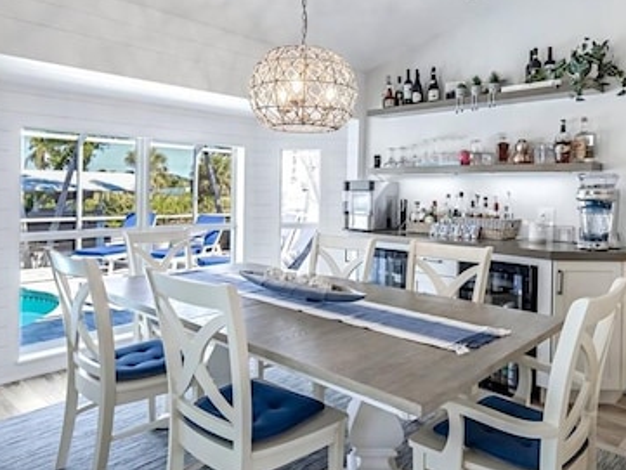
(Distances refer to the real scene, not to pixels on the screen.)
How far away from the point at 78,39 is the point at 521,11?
312 centimetres

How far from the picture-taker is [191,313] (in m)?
2.16

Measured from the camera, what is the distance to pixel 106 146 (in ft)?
13.6

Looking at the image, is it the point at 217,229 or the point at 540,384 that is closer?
the point at 540,384

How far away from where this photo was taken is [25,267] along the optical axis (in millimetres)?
3801

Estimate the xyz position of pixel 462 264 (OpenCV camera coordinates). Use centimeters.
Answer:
(104, 20, 360)

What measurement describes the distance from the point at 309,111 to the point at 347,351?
44.3 inches

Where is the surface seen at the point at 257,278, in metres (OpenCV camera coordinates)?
(-0.29, 0.22, 2.75)

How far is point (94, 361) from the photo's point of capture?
2.37m

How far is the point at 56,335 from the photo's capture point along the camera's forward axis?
4188 millimetres

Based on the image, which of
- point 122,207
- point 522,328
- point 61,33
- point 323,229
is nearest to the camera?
point 522,328

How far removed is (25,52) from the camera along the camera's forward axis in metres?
2.81

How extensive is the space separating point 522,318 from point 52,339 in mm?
3479

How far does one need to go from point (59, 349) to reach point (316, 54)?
10.00 feet

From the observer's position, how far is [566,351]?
1.43 metres

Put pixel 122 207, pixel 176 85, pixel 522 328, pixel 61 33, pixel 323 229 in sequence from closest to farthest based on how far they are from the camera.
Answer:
pixel 522 328
pixel 61 33
pixel 176 85
pixel 122 207
pixel 323 229

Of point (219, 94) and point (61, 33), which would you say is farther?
point (219, 94)

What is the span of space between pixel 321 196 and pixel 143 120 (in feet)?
6.04

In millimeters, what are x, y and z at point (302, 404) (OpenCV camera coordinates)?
(-34, 620, 1973)

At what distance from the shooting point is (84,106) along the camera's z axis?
12.8 ft

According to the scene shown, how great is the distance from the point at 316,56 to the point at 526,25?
232cm

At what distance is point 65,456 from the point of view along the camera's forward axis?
8.38 ft

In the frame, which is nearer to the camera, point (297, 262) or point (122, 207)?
point (122, 207)
